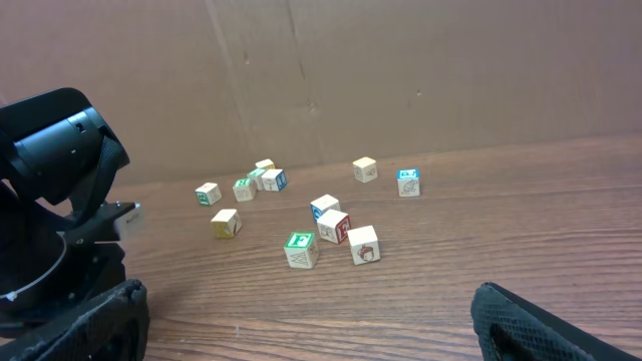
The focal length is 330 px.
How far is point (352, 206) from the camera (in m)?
0.491
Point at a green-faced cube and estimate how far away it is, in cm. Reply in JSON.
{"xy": [208, 192], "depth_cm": 58.2}
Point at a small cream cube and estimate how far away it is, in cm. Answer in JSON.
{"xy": [364, 165], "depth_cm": 54.1}
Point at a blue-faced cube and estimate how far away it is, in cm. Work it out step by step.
Location: (406, 174)
Endpoints: (407, 170), (409, 196)
Span in pixels = sqrt((409 - 407)**2 + (196 - 170)**2) = 26 px
Actual span ~ 3.8 cm
Distance from the camera = focal length * actual span / span in pixels = 330 * 3.8 / 26 = 48.2 cm
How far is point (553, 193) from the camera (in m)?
0.421
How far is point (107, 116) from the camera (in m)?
0.740
